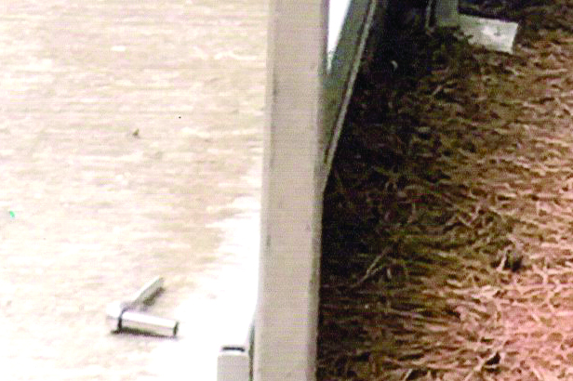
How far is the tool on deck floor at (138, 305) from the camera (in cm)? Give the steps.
Edge pixels: (108, 321), (177, 322)
Real size ≈ 7.7 cm
Apparent size = √((177 - 108)² + (322 - 321)²) = 69 px
Focal length ≈ 4640 px
Depth = focal length × real size / apparent size = 4640 × 7.7 / 69 = 517.8 cm
